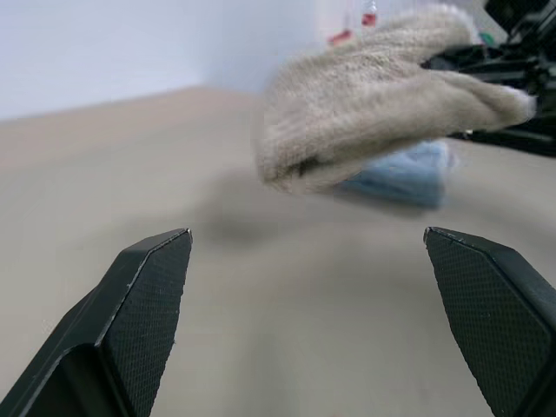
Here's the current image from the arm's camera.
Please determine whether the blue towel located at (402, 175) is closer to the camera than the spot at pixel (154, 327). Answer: no
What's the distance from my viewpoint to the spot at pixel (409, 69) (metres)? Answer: Relative to the camera, the spot at pixel (409, 69) sits at a depth of 0.177 m.
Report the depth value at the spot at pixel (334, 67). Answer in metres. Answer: From where the picture was taken, the spot at pixel (334, 67) is about 0.193 m away.
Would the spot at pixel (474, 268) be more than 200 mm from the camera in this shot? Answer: no
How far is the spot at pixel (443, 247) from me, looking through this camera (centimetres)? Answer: In this image, the depth of the spot at pixel (443, 247) is roughly 9.3 cm.
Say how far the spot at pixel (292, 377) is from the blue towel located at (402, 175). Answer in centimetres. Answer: The distance of the spot at pixel (292, 377) from the blue towel located at (402, 175) is about 24.8 cm.
